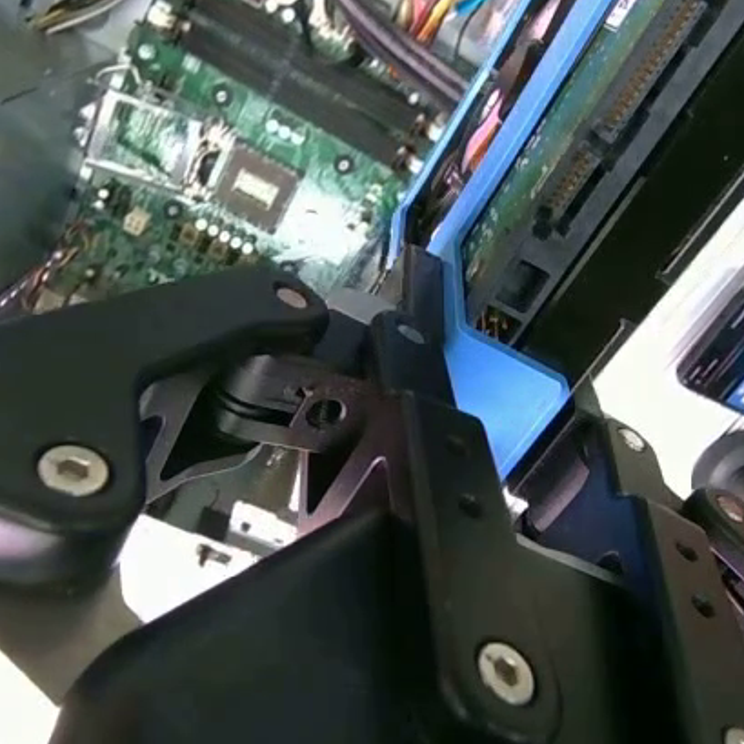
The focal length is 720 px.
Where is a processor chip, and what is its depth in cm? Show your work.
Position in the image: (257, 186)
Edges: (224, 173), (286, 204)
Apparent span = √((286 - 224)² + (204 - 173)²) = 69 px
Real span ≈ 3.8 cm
Distance = focal length · real span / apparent span = 720 · 3.8 / 69 = 39.7 cm
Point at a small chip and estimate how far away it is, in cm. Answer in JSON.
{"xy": [135, 222], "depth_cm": 41.6}
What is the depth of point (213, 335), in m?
0.093
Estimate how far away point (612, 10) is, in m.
0.130
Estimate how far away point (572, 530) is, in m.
0.117
